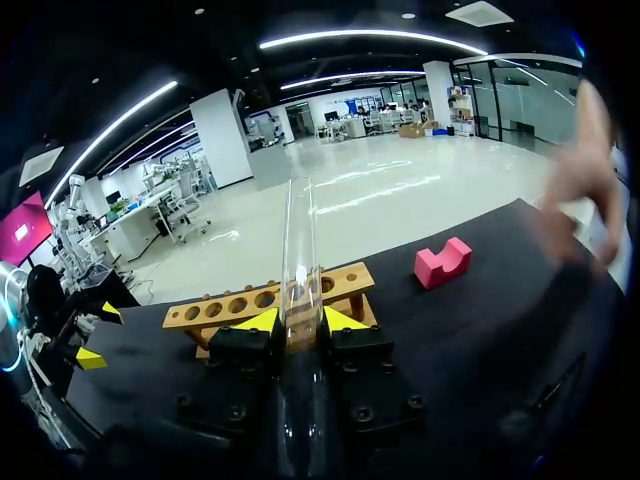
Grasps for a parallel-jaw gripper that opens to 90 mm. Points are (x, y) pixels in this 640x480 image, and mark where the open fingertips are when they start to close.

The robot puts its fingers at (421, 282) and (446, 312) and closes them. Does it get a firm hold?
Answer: No

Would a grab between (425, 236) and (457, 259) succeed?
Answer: No

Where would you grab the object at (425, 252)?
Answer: [[412, 262], [449, 286]]

